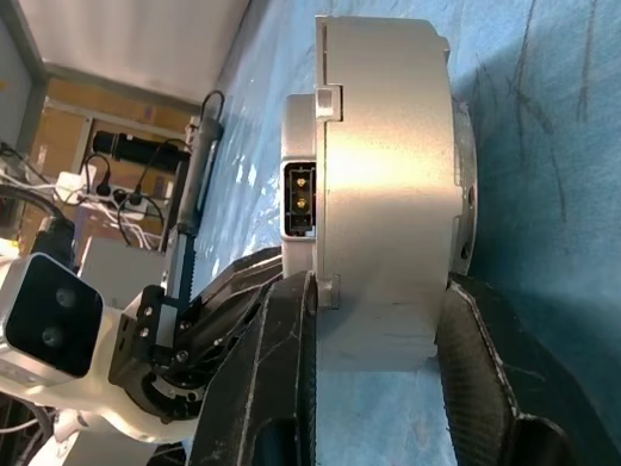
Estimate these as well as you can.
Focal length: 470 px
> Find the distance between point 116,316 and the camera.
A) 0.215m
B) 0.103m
A
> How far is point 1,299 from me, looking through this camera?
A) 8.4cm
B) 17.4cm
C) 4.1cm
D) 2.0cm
B
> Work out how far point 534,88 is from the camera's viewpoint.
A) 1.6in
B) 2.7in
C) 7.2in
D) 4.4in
D
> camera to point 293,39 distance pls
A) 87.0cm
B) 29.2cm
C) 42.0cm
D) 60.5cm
C
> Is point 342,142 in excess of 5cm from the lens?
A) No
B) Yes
B
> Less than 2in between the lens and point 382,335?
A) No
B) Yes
A
